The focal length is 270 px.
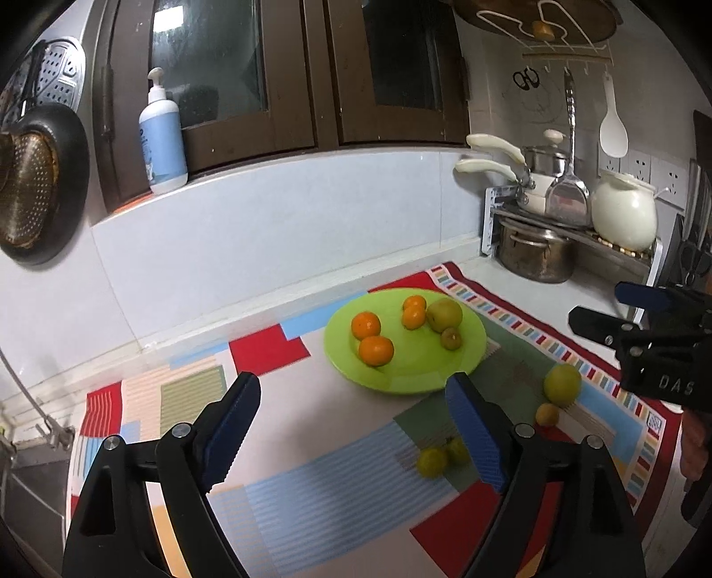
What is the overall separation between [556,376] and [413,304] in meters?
0.23

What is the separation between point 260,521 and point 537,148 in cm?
71.0

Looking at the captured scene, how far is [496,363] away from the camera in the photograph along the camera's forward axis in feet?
1.03

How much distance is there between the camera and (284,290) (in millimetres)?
419

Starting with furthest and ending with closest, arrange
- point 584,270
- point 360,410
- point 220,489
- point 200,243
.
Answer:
point 584,270, point 200,243, point 360,410, point 220,489

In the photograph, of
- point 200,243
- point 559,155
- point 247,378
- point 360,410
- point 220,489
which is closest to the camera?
point 247,378

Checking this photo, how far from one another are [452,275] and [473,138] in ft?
0.89

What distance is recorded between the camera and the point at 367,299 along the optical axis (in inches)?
17.41

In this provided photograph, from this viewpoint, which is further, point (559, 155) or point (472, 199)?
point (472, 199)

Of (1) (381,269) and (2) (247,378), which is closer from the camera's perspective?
(2) (247,378)

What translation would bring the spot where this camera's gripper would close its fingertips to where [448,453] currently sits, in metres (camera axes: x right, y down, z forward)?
(0.085, 0.100, 0.074)

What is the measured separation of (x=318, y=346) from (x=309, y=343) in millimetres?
15

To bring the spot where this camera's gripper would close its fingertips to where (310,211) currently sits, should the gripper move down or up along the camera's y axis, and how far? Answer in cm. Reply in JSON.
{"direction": "up", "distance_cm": 16.8}

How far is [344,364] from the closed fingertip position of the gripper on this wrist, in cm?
19.5

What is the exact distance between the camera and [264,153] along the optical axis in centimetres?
37.3

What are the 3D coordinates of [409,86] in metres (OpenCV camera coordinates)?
(0.116, -0.444, 0.425)

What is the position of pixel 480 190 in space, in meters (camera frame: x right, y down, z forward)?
(0.293, -0.254, 0.539)

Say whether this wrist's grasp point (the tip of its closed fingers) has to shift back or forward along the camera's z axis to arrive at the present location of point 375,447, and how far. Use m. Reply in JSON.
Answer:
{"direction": "forward", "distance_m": 0.108}

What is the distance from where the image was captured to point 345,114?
1.303 ft

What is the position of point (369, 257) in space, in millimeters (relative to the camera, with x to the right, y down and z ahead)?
(29, -77, 474)

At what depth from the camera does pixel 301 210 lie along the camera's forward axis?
14.93 inches

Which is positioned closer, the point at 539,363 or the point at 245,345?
the point at 539,363

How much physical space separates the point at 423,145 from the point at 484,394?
48.6cm

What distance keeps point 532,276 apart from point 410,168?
328 millimetres

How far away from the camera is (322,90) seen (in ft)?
1.18

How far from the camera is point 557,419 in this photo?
0.20 meters

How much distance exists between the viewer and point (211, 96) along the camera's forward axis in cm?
29.1
